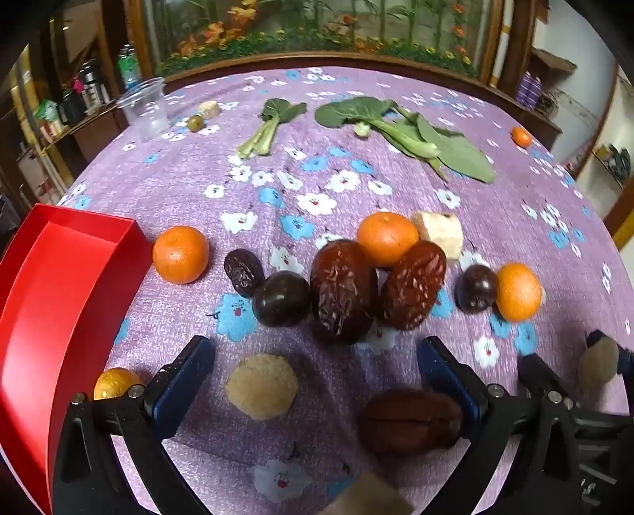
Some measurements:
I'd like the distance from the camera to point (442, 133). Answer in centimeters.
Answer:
24.2 centimeters
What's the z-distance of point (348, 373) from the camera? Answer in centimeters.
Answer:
10.4 centimeters
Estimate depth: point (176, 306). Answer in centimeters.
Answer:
12.2 centimeters
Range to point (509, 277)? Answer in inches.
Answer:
4.1 inches
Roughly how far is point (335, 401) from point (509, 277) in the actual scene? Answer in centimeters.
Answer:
11.2 centimeters
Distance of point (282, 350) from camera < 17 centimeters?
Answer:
yes
